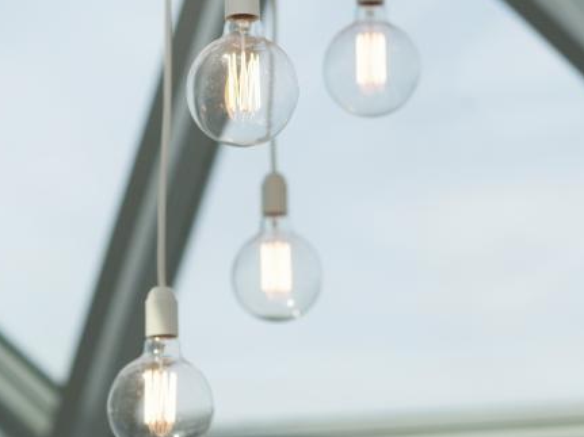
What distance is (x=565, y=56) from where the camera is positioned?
25.3 feet

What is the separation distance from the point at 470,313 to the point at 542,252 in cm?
36

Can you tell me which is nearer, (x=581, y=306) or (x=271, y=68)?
(x=271, y=68)

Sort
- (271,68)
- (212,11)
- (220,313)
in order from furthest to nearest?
(220,313) > (212,11) > (271,68)

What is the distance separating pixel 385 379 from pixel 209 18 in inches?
69.9

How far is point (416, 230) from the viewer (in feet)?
29.7

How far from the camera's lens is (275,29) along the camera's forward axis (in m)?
5.24

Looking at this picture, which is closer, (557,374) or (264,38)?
(264,38)

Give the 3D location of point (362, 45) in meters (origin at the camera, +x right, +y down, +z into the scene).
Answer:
(0.11, -0.26, 4.99)

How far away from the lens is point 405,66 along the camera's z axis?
5.00 meters

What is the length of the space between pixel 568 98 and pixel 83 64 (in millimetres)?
1481

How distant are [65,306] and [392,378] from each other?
1.06 m

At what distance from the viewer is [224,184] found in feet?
30.3

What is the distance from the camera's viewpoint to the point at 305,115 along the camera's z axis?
8989 mm

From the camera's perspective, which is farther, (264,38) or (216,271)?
(216,271)

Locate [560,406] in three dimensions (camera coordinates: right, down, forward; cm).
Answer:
(76, 53, 930)

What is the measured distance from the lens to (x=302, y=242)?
17.8ft

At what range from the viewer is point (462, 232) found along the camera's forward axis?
8.96 meters

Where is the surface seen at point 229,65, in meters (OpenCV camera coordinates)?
(-0.07, -0.18, 3.93)

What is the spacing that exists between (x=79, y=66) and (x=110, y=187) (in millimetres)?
442

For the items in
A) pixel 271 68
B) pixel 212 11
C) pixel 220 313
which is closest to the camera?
pixel 271 68

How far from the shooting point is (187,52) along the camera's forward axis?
8110 mm

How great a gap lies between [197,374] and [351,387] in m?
5.09
